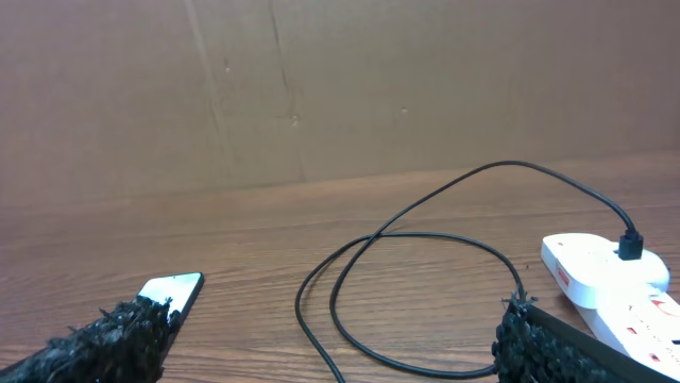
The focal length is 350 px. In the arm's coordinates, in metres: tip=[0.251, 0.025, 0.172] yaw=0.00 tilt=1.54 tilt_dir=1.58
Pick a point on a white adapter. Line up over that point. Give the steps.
White adapter: at (614, 287)
Where the gripper would land: below the image
Error right in the image ~ 0.194 m
Error up in the image ~ 0.135 m
Image right, in the arm's axes = (cos(yaw), sin(yaw)) = (cos(0.00), sin(0.00)) = (1.000, 0.000)
Image up, in the arm's axes = (-sin(yaw), cos(yaw)) = (0.000, 1.000)
Move = error right * image right + error up * image up = 0.194 * (1.000, 0.000) + 0.135 * (0.000, 1.000) = (0.194, 0.135) m
New position = tip + move = (0.251, 0.025) + (0.194, 0.135) = (0.445, 0.160) m
Distance to move = sqrt(0.194**2 + 0.135**2) = 0.236 m
Lined up before the move (within 0.02 m)? 0.236 >= 0.02, so no
